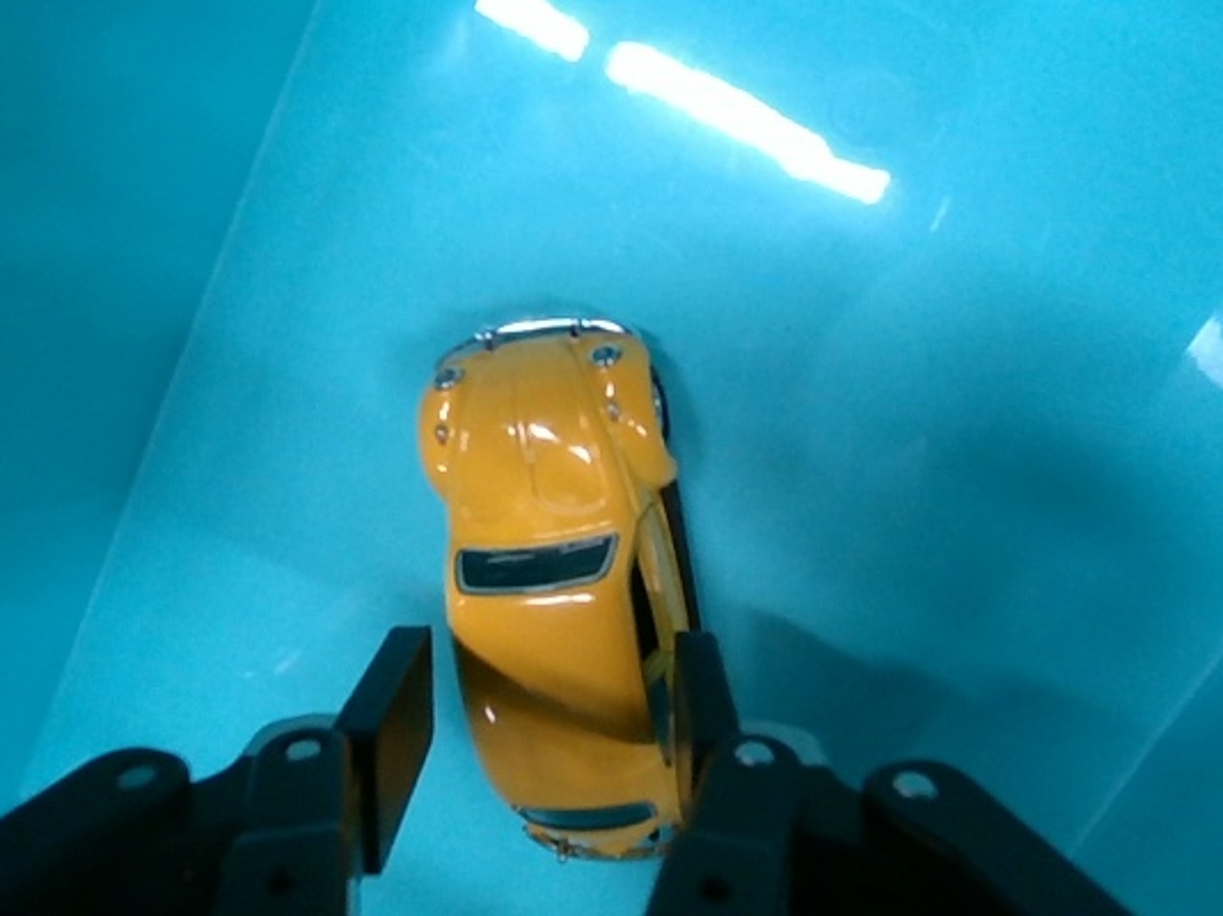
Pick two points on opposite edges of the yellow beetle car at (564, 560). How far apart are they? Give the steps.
Real size ≈ 10.5 cm
Edge pixels: (527, 320), (611, 856)
Size in pixels = √((611 − 527)² + (856 − 320)²) = 543 px
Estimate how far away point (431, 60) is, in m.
0.183
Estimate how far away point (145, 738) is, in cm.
22.2
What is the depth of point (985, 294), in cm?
16.9
